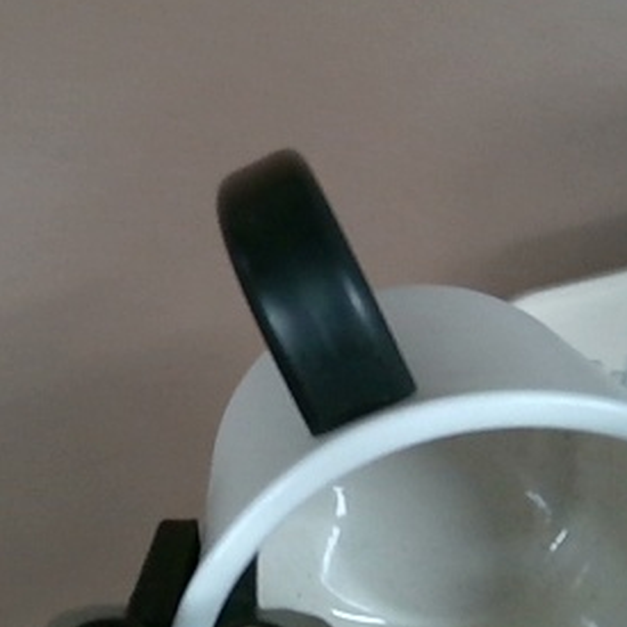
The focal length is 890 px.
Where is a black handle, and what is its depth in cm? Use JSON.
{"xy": [308, 295], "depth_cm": 11.4}
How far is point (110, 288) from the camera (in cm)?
37.4
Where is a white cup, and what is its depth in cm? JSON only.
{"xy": [520, 520], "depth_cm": 19.5}
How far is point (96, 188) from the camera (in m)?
0.369
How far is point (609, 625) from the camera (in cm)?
17.3
